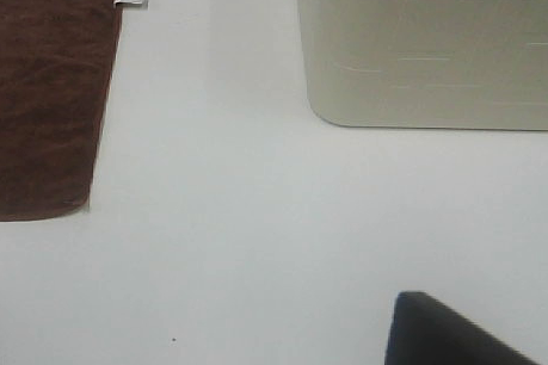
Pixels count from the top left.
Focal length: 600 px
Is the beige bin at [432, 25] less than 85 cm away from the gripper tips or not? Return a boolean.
true
